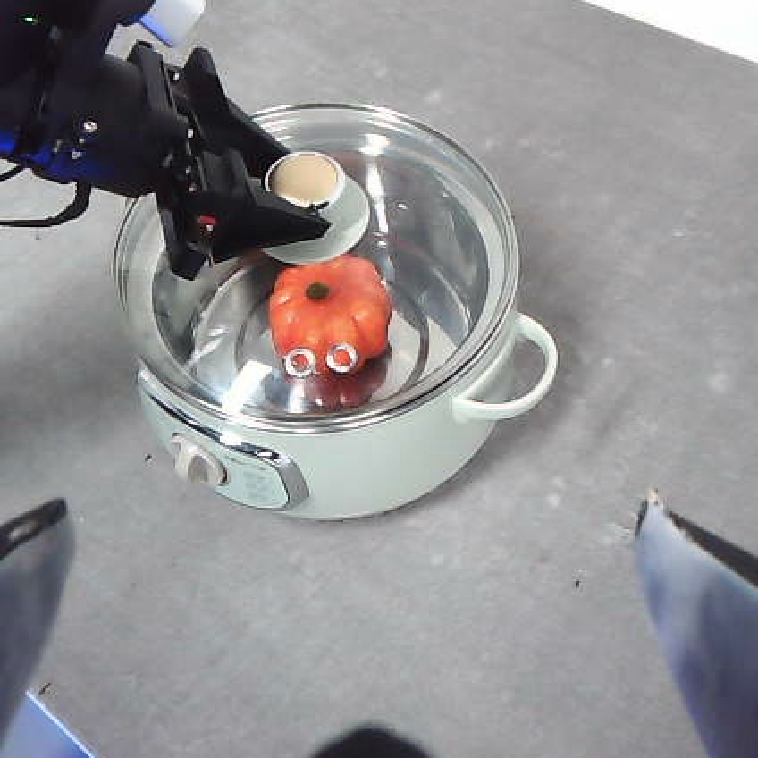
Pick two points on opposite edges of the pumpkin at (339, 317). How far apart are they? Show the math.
Physical size ≈ 8.0 cm
Endpoints: (269, 332), (392, 306)
Size in the image = sqrt((392 - 269)^2 + (332 - 306)^2) = 126 px
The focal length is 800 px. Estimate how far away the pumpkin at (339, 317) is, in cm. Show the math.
Distance from the camera = focal length * physical size / size in the image = 800 * 8.0 / 126 = 50.8 cm
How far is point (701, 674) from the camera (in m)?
0.111
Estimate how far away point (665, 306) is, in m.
0.610
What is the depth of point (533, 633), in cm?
48.5
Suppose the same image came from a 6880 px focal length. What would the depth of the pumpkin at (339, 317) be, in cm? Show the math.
Distance from the camera = focal length * physical size / size in the image = 6880 * 8.0 / 126 = 436.8 cm
